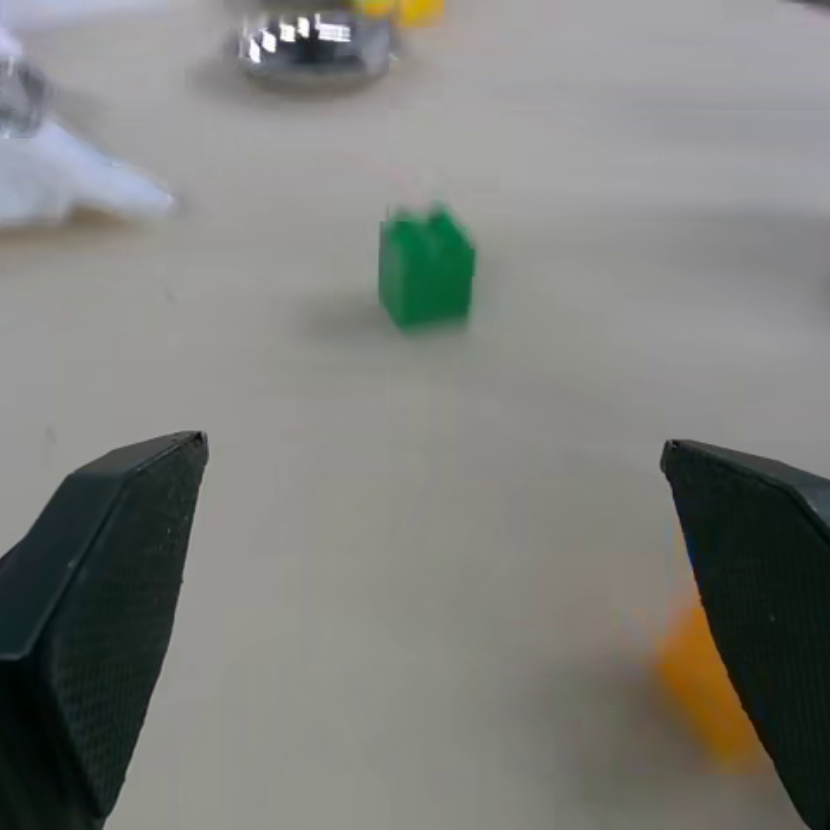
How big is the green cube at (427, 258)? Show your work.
Actual size ≈ 4.3 cm
Endpoints: (427, 215), (427, 322)
Size in pixels = 322 - 215 = 107 px
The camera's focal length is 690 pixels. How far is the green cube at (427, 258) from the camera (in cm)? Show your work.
Distance = focal length × actual size / size in pixels = 690 × 4.3 / 107 = 27.7 cm
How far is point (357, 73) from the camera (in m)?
0.501
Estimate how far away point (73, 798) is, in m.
0.065
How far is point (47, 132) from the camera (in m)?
0.334
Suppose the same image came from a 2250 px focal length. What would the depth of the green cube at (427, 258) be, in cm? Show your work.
Distance = focal length × actual size / size in pixels = 2250 × 4.3 / 107 = 90.4 cm
